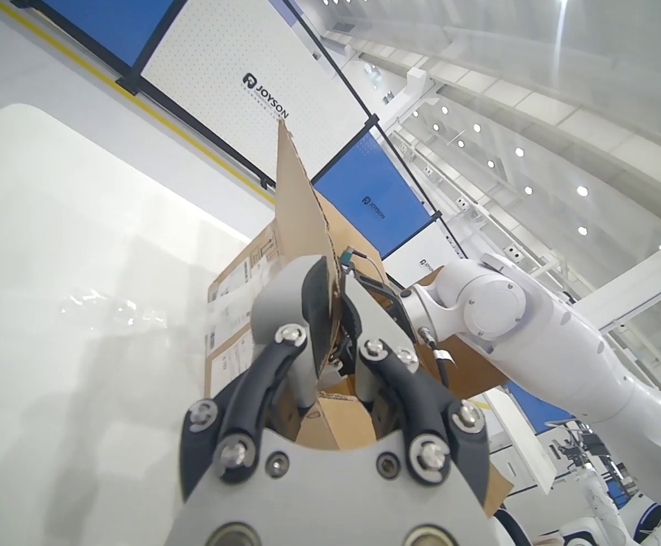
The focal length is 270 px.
Q1. What depth does the camera see pixel x=492, y=12 at, in feet? A rough figure will do.
A1. 15ft

Q2. Pixel x=451, y=45 or pixel x=370, y=308: which one is nearer the camera?
A2. Pixel x=370, y=308

Q3. How far is pixel x=525, y=65 from where the picture was taken, in feet? A rough figure will do.
A3. 16ft

Q4. Need depth of pixel x=350, y=128 from the camera. (in feet) A rough figure will do.
A4. 8ft

Q5. Between pixel x=380, y=241 and pixel x=573, y=289, which is at greater depth?
A5. Pixel x=573, y=289

Q6. How far is pixel x=370, y=308 to pixel x=350, y=128, in feet? A rough figure will do.
A6. 8ft

